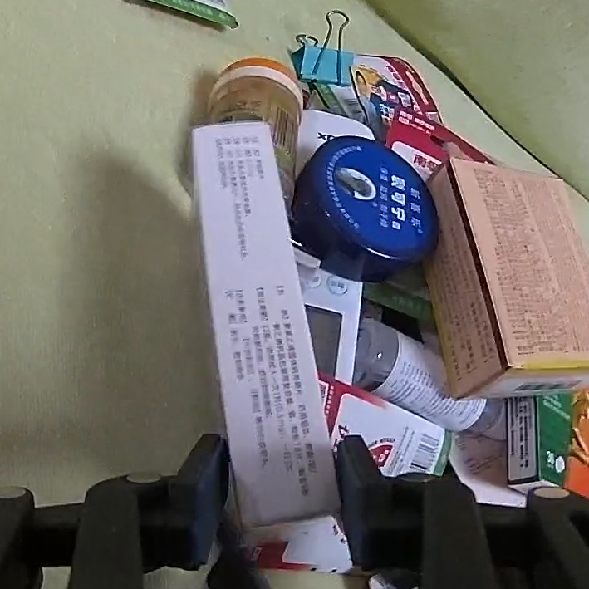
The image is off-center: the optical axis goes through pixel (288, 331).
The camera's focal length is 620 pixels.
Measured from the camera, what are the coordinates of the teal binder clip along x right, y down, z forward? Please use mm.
(23, -168, 401)
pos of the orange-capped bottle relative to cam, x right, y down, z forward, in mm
(-15, -96, 276)
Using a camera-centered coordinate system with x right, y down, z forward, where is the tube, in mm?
(56, 32, 266)
